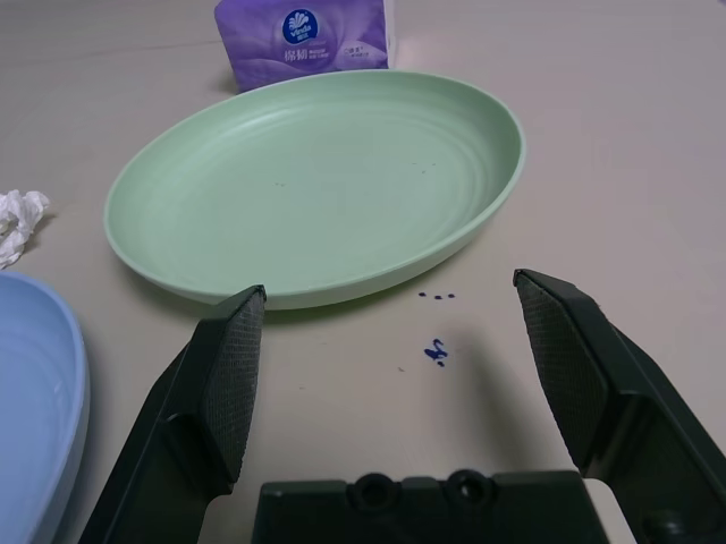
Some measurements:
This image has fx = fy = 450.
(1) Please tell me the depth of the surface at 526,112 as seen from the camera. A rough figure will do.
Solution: Around 27 cm.
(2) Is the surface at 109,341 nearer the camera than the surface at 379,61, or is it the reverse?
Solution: The surface at 109,341, it seems.
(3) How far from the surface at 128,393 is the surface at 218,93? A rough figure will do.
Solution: Roughly 26 cm.
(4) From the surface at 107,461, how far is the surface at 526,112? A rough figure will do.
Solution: Approximately 27 cm.
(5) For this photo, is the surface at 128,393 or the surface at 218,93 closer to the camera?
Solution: That's the surface at 128,393.
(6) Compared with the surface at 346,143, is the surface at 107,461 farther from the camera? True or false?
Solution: False.
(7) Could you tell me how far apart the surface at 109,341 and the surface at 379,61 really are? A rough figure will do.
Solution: Somewhere around 25 cm.
